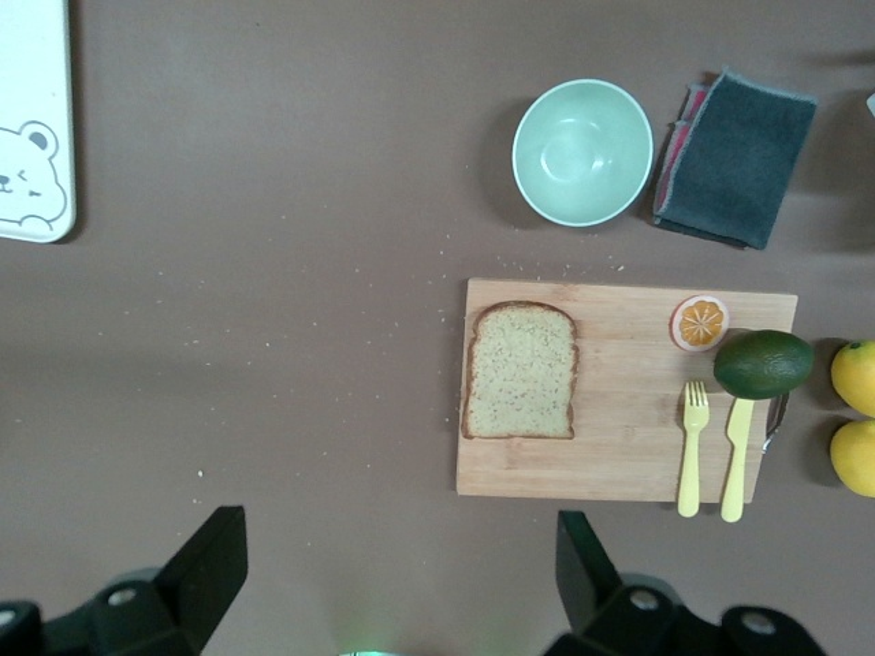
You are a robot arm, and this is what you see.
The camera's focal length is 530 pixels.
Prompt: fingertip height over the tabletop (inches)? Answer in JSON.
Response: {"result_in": 15.0}

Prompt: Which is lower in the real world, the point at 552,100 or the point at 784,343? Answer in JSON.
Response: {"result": "point at 552,100"}

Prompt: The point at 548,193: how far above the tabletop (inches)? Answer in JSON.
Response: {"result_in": 0.8}

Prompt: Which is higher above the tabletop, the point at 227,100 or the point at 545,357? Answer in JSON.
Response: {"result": "point at 545,357"}

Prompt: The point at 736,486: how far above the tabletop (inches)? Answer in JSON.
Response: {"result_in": 0.7}

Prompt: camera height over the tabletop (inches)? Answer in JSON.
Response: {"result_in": 20.6}

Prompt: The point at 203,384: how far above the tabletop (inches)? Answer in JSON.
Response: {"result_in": 0.0}

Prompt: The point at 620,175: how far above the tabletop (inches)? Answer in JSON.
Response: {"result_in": 1.3}

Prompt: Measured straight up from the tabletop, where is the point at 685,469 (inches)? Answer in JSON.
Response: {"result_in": 0.6}

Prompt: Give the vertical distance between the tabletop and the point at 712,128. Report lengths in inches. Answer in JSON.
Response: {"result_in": 0.6}

